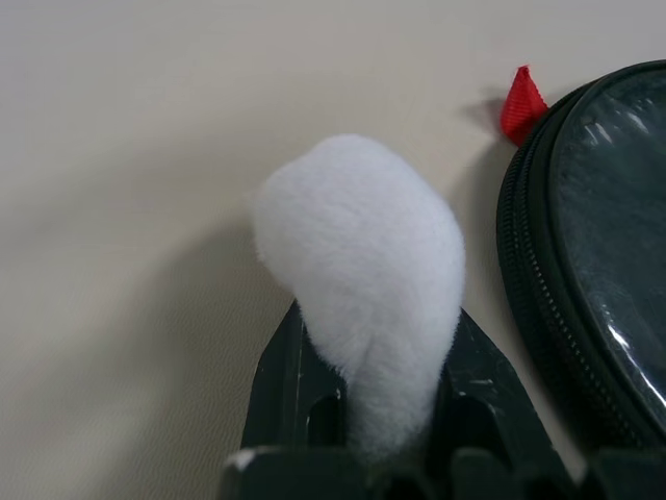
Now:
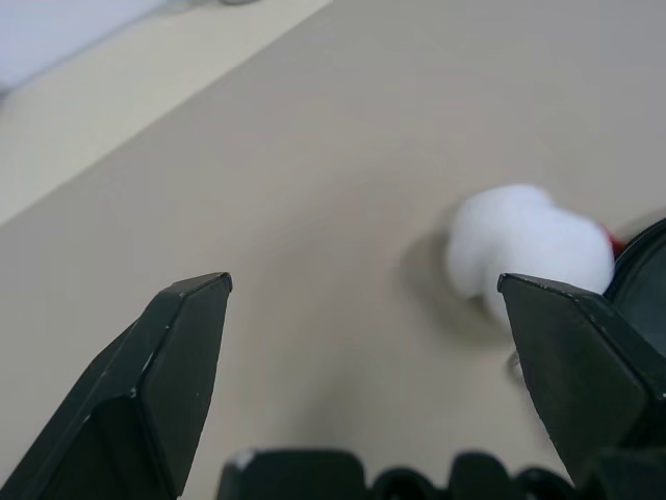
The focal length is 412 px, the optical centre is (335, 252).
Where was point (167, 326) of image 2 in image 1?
on the gripper
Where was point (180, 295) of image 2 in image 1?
on the gripper
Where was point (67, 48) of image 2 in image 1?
out of view
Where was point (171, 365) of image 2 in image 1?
on the gripper
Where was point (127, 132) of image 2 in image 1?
out of view
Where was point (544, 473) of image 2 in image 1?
on the gripper
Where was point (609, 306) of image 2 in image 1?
on the gripper
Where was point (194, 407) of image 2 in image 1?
on the gripper
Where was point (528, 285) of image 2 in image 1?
on the gripper
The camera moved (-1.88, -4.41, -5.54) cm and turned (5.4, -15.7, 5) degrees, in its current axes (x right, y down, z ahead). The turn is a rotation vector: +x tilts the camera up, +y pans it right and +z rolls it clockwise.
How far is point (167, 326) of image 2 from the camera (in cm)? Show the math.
Match in image 1: it moves with the camera, so can't triangulate
Depth ≈ 6.9 cm
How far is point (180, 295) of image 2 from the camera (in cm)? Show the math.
Match in image 1: it moves with the camera, so can't triangulate
Depth ≈ 7.7 cm
